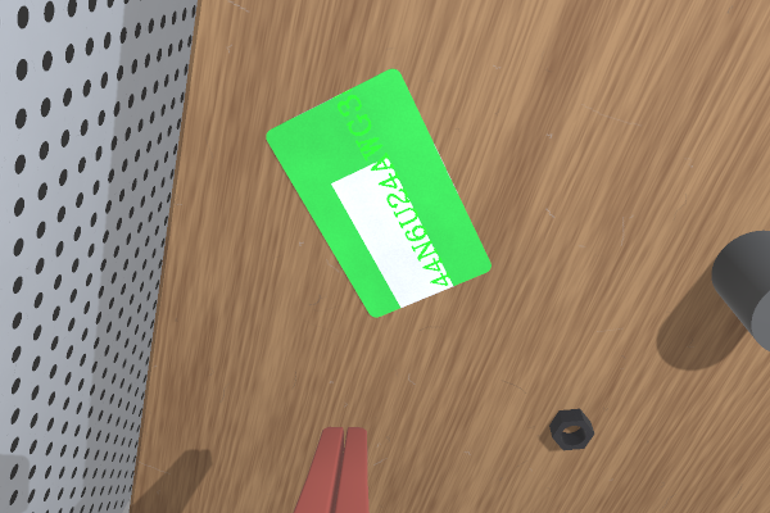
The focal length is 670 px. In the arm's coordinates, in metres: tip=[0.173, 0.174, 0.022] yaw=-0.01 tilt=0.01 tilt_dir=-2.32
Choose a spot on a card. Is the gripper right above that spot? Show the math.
Card: at (380, 194)
Going straight down, the gripper lands at: (379, 231)
Gap right in the picture ≈ 0.001 m
Gap up in the picture ≈ 0.016 m
Picture right, in the arm's axes = (cos(yaw), sin(yaw)) = (cos(-0.01), sin(-0.01)) = (1.000, -0.010)
Picture up, in the arm's axes = (-sin(yaw), cos(yaw)) = (0.010, 1.000)
Move = gap right × picture right + gap up × picture up = 0.001 × (1.000, -0.010) + 0.016 × (0.010, 1.000) = (0.001, 0.016) m
Goal = tip + move = (0.173, 0.174) + (0.001, 0.016) = (0.174, 0.190) m
Distance to move = √(0.001² + 0.016²) = 0.016 m
Lined up (within 0.02 m)? 0.016 < 0.02, so yes
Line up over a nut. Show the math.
Nut: at (571, 437)
Going straight down, the gripper lands at: (379, 231)
Gap right in the picture ≈ 0.086 m
Gap up in the picture ≈ -0.096 m
Picture right, in the arm's axes = (cos(yaw), sin(yaw)) = (cos(-0.01), sin(-0.01)) = (1.000, -0.010)
Picture up, in the arm's axes = (-sin(yaw), cos(yaw)) = (0.010, 1.000)
Move = gap right × picture right + gap up × picture up = 0.086 × (1.000, -0.010) + (-0.096) × (0.010, 1.000) = (0.085, -0.097) m
Goal = tip + move = (0.173, 0.174) + (0.085, -0.097) = (0.258, 0.077) m
Distance to move = √(0.085² + (-0.097)²) = 0.129 m
Lined up before the move (within 0.02 m)? 0.129 ≥ 0.02, so no
